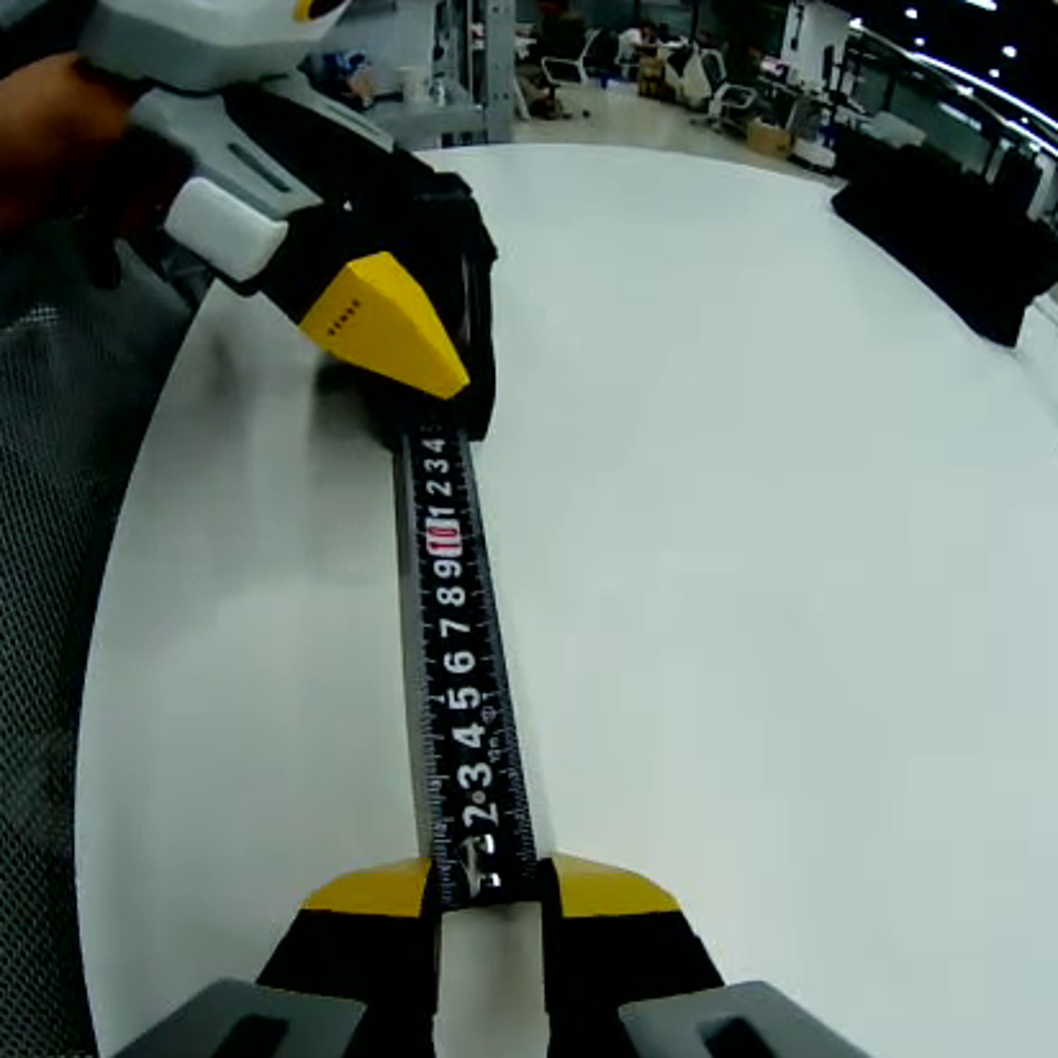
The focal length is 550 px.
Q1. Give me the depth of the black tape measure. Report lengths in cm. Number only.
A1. 12.9

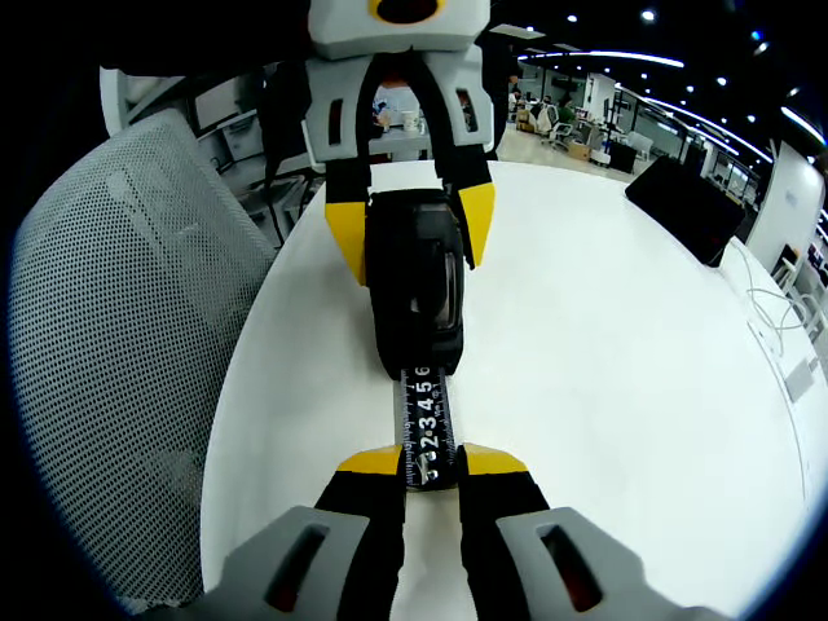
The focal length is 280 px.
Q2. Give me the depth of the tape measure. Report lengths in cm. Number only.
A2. 11.5

